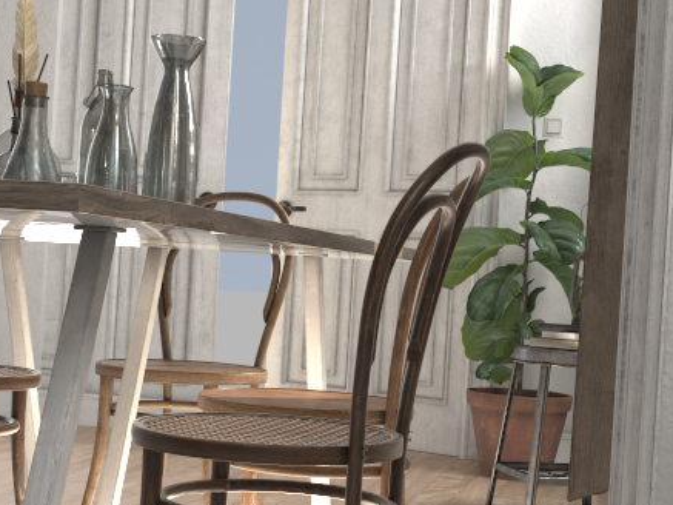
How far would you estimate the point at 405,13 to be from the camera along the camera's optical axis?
5.79 metres

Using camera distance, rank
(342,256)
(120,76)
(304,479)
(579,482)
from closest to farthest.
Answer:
(579,482)
(342,256)
(304,479)
(120,76)

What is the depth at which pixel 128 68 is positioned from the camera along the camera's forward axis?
5.89 m

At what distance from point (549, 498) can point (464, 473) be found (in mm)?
528

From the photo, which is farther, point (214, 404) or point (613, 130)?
point (214, 404)

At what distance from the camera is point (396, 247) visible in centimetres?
198

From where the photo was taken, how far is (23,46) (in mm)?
2573

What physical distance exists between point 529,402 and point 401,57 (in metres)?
1.69

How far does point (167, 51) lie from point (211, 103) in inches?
121

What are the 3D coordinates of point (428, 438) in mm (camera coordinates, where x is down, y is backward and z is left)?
(762, -5592, -379)

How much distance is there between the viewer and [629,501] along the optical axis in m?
1.51

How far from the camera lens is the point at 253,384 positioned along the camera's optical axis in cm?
337

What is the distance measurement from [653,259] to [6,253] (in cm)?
212

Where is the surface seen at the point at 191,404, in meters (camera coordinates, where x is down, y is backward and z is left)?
(0.41, -3.67, 0.39)

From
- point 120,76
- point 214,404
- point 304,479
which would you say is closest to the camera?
point 214,404

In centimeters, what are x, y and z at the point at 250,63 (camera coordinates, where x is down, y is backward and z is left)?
(-652, -4734, 298)

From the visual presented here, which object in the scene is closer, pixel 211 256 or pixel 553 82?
pixel 553 82

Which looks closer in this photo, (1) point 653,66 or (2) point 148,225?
(1) point 653,66

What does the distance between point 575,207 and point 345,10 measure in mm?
1378

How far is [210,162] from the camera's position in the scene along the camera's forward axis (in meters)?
5.79

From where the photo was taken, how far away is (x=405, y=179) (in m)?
5.75

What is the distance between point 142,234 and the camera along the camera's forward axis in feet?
7.29

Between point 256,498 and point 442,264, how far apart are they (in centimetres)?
152
